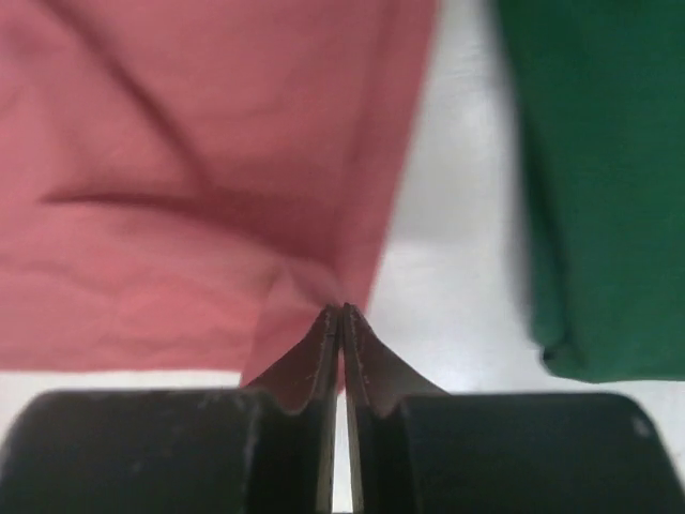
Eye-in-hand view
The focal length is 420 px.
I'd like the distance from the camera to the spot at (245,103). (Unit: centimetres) 17.2 centimetres
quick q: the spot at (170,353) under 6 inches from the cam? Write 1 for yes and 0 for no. 0
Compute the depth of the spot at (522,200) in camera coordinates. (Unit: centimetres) 16.3 centimetres
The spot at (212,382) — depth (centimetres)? 22.8 centimetres
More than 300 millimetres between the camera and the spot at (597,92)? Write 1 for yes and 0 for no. 0
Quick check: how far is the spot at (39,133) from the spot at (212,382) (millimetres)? 146 millimetres
